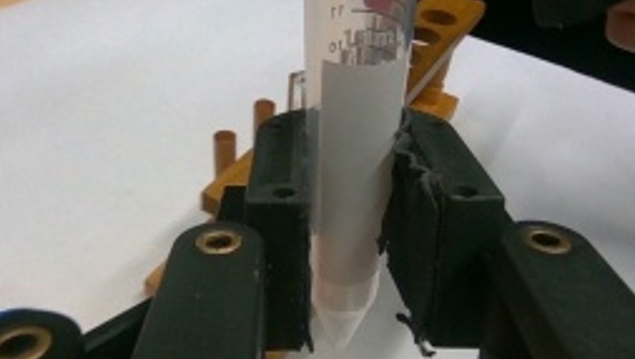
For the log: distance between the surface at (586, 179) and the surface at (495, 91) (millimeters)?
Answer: 106 millimeters
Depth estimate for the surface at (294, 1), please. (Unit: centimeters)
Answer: 51.7 centimeters
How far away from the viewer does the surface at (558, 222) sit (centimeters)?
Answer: 32.4 centimeters
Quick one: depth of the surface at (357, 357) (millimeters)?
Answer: 241 millimeters
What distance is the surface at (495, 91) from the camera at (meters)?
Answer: 0.432 meters
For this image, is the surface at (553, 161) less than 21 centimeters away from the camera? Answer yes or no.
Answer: no
